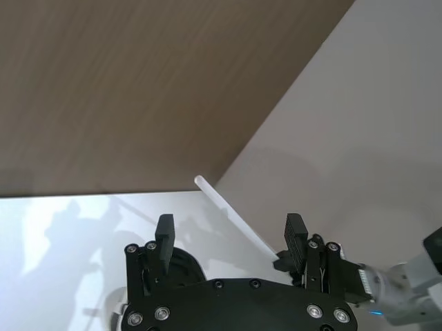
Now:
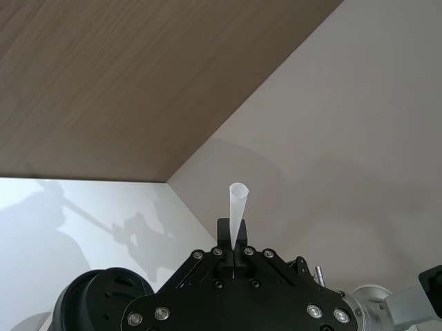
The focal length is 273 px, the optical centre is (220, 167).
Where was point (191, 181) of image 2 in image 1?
[235, 184]
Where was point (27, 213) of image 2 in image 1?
[106, 220]
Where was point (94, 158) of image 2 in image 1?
[148, 174]
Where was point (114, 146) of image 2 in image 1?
[163, 162]
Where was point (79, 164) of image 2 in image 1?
[138, 180]
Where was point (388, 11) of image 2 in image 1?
out of view
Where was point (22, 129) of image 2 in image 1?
[96, 159]
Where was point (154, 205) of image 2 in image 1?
[203, 209]
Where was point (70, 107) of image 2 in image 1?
[125, 138]
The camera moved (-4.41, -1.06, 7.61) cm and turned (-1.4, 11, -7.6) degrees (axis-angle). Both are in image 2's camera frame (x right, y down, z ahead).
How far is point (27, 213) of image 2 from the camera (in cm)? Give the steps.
Same point in image 1: (106, 220)
Lens distortion: small
With the camera's turn undone = (106, 220) rotated by (1.4, -11, 7.6) degrees = (32, 198)
Parallax in y = 198 - 213 = -15 px
Pixels from centre = 198 - 167 = 31 px
Depth = (focal length * move down - pixels from centre * move ahead) / parallax = (273 * (-1.06) - 31 * 7.61) / (-15) = (-289.38 - 235.91) / (-15) = -525.29 / (-15) = 35.0 cm
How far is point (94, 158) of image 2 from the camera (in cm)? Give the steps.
Same point in image 1: (148, 174)
Lens distortion: small
With the camera's turn undone = (148, 174) rotated by (1.4, -11, 7.6) degrees = (88, 154)
Parallax in x = 88 - 94 = -6 px, too small to triangulate
Depth by eye ≈ 47.4 cm
